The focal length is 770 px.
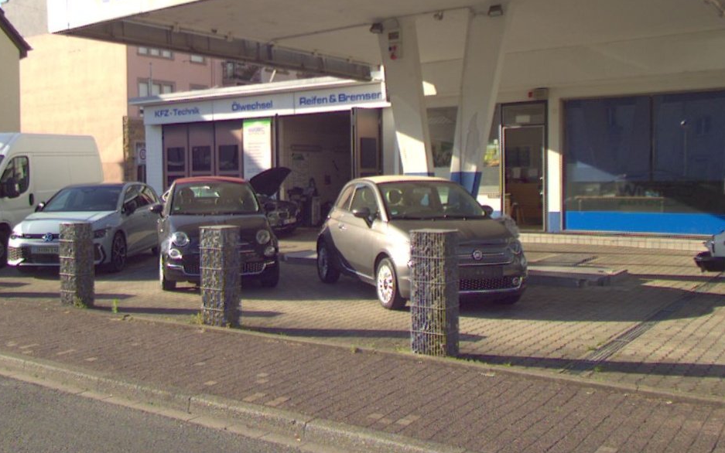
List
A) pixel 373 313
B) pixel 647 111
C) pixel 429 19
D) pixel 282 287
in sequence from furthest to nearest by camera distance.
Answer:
pixel 647 111 → pixel 429 19 → pixel 282 287 → pixel 373 313

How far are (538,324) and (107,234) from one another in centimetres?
681

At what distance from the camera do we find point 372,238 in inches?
364

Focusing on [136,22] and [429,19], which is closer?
[136,22]

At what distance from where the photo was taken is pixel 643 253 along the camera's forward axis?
598 inches

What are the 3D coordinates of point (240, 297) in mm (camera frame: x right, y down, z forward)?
(-1246, 699, 7773)

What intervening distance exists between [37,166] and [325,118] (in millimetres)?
12204

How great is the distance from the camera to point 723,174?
16028mm

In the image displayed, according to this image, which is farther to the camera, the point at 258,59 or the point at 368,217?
the point at 258,59

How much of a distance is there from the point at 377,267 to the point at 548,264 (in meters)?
3.91

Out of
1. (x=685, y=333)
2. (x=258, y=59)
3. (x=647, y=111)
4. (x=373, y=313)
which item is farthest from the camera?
(x=647, y=111)

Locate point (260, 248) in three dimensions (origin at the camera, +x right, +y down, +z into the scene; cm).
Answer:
(-135, 29, 1013)

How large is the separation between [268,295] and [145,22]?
182 inches

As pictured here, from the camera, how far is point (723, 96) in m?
15.9

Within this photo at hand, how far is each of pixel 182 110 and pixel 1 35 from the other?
15013mm

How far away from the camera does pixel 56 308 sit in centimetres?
880

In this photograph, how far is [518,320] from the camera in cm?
825

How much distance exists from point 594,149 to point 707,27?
10.2 ft

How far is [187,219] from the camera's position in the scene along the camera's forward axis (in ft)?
33.7

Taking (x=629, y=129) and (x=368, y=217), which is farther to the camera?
(x=629, y=129)

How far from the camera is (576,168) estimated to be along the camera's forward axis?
56.7 feet

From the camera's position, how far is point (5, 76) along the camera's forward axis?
1295 inches

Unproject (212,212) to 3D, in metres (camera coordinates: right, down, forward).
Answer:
(-2.09, -0.19, 10.61)
